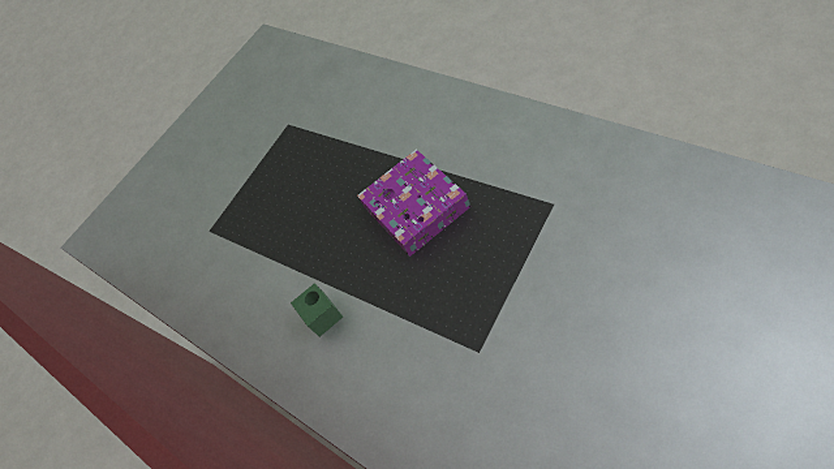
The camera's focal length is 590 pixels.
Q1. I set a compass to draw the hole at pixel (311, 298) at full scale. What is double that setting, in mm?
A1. 29

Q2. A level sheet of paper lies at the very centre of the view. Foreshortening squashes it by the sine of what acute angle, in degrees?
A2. 56

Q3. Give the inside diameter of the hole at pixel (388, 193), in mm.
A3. 25

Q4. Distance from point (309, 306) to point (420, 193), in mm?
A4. 299

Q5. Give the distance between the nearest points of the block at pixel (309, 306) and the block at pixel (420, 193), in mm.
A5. 168

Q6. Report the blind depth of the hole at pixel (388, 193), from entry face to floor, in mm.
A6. 11

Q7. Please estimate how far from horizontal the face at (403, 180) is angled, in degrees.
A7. 0

